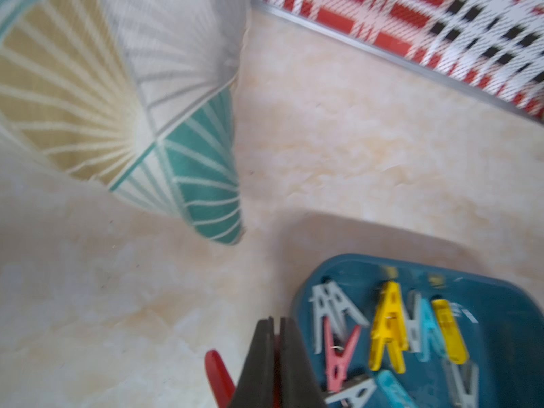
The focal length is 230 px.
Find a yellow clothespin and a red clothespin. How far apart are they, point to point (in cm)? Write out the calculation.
Yellow clothespin: pixel (388, 327), depth ≈ 22.4 cm
Red clothespin: pixel (338, 361), depth ≈ 20.4 cm
Offset across the image ≈ 5.7 cm
Depth offset = 22.4 - 20.4 = 2.0 cm
Straight-line distance = √(offset across the image² + depth offset²) = √(5.7² + 2.0²) = 6.0 cm
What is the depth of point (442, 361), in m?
0.239
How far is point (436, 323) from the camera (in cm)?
24.0
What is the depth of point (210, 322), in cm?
21.0
